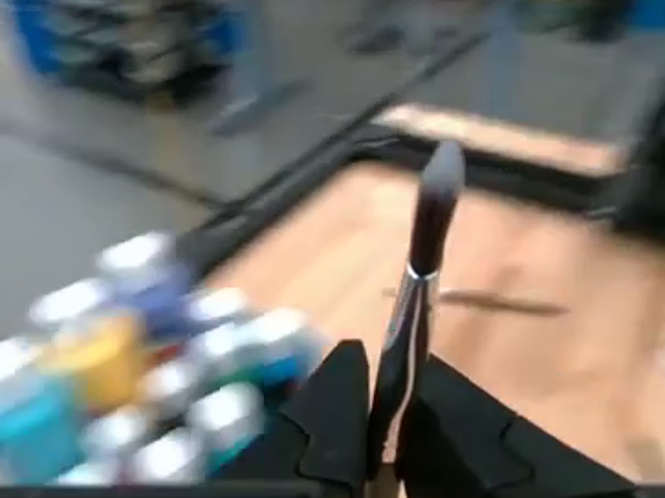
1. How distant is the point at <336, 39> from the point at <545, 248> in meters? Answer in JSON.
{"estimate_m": 3.49}
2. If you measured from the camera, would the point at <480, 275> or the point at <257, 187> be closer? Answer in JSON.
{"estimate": "point at <480, 275>"}
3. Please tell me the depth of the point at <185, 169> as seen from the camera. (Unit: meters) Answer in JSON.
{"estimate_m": 2.54}
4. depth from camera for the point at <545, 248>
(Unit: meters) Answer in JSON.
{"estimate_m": 0.62}
